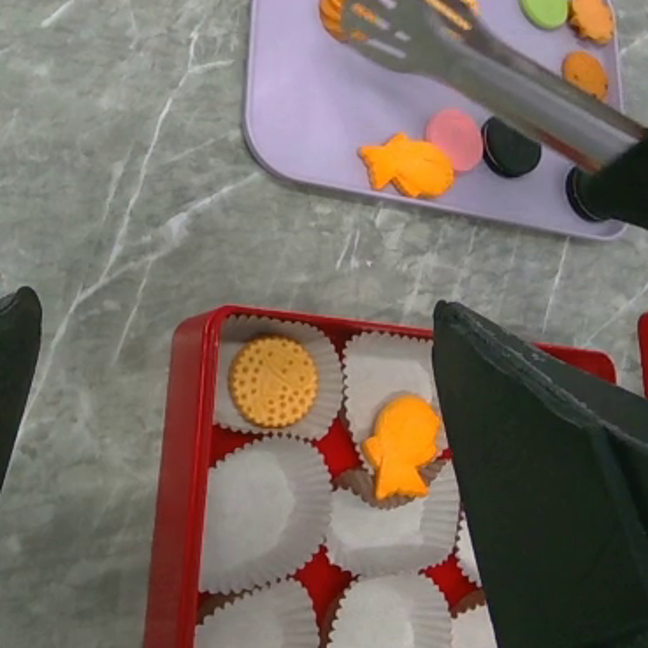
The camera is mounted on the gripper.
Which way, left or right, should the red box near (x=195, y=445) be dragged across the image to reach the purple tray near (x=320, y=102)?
right
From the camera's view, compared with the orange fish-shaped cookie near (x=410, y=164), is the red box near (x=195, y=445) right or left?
left
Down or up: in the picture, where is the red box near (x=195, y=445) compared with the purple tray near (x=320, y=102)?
down
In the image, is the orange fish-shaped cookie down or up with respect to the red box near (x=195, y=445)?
up
